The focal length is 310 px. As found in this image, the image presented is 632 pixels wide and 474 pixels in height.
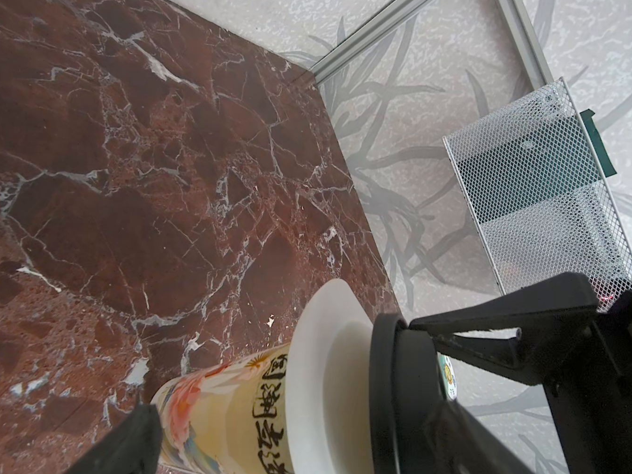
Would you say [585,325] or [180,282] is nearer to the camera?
[585,325]

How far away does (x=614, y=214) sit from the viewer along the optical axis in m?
0.502

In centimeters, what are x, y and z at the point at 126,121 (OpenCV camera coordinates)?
(-17.9, -10.2, 28.7)

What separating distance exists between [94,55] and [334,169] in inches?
17.56

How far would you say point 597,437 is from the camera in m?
0.147

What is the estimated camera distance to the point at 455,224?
0.706 meters

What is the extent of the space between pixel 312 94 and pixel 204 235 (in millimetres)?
473

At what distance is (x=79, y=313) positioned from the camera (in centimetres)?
21.1

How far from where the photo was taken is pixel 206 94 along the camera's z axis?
39.5 cm

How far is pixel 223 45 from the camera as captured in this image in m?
0.462

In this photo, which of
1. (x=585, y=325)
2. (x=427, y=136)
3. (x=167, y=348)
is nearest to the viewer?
(x=585, y=325)

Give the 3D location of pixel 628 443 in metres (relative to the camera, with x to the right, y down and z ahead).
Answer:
(0.122, 0.076, 0.131)

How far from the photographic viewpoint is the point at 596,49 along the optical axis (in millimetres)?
566

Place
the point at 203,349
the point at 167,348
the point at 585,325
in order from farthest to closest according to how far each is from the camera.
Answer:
the point at 203,349 → the point at 167,348 → the point at 585,325

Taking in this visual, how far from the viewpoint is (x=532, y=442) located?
2.332 feet

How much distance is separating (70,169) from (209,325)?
16.8 cm

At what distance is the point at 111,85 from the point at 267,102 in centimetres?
26.7

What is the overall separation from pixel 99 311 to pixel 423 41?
73.1cm

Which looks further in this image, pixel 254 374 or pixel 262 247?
pixel 262 247

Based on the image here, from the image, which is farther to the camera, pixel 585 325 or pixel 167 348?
pixel 167 348

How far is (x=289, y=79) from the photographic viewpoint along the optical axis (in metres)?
0.613

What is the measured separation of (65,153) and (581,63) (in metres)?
0.766

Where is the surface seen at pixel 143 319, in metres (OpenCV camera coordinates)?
(-0.140, 0.063, 0.246)
